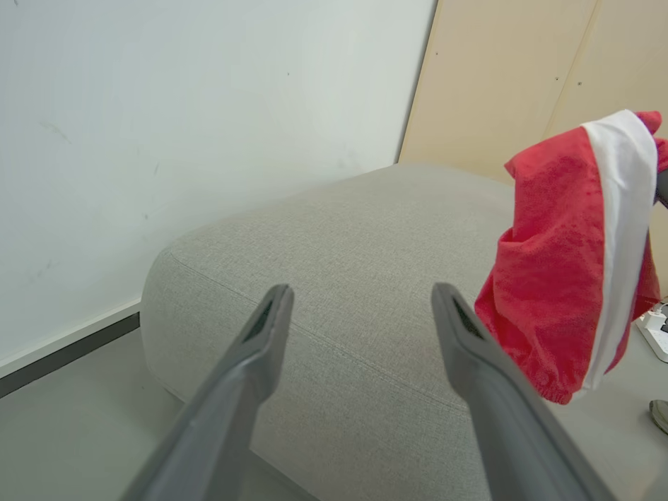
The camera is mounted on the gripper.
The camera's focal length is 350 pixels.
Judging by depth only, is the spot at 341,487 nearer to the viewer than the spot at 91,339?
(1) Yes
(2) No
1
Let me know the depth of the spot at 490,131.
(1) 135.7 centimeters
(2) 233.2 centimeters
1
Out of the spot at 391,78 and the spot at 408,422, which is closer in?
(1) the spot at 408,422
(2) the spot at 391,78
1
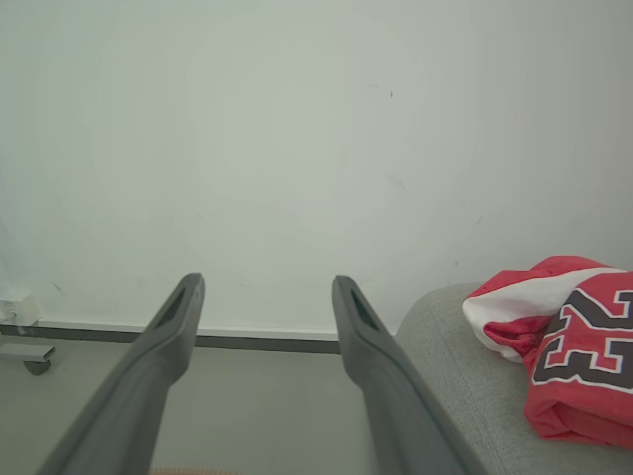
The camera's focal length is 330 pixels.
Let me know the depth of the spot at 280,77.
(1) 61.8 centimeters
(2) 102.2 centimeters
1
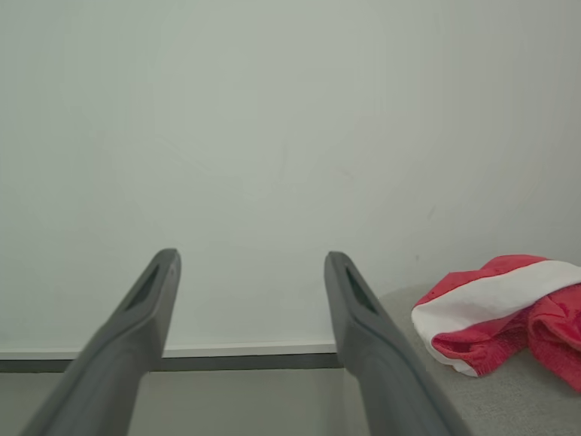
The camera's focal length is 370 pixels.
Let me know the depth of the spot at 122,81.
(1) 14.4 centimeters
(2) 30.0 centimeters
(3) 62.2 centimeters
3
